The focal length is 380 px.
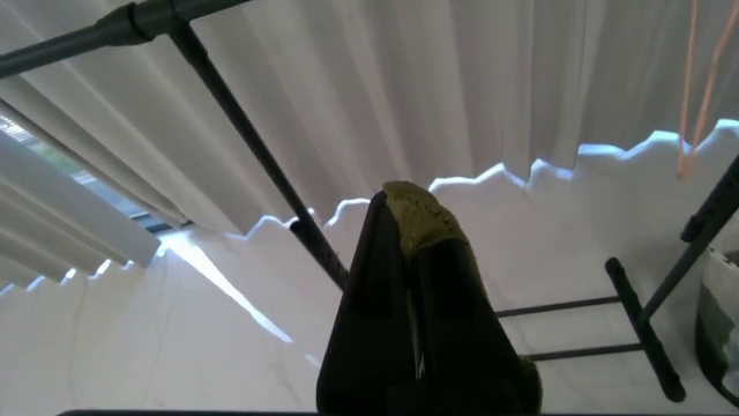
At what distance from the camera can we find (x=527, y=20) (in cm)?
100.0

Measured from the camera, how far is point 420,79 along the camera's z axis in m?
1.172

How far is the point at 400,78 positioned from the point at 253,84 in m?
0.456

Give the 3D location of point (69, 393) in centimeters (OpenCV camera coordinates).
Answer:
(-117.7, 72.3, 145.3)

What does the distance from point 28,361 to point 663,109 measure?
271.0 centimetres

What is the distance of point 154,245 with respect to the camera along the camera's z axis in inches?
70.27

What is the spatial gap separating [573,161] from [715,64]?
1.533 feet

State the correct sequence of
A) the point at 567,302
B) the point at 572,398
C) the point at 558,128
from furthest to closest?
the point at 558,128 → the point at 567,302 → the point at 572,398

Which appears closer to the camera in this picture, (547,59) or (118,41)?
(118,41)

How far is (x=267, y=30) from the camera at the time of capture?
103.9 centimetres

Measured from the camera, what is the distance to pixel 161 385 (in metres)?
1.371

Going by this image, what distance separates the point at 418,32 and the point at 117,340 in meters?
1.662

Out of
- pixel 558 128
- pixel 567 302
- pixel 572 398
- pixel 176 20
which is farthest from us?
pixel 558 128

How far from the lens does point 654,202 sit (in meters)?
1.267

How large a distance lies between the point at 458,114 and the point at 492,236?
0.453 metres

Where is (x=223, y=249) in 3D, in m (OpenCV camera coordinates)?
(-0.654, 0.177, 1.679)

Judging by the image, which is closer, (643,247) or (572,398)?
(572,398)

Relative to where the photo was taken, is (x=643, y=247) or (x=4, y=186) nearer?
(x=643, y=247)

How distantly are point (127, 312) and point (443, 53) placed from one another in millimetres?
1650

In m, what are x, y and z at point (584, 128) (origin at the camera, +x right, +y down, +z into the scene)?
(0.763, -0.286, 1.313)

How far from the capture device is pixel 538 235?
1317 millimetres

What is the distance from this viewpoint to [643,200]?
128.3 centimetres

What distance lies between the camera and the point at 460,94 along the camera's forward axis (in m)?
1.193
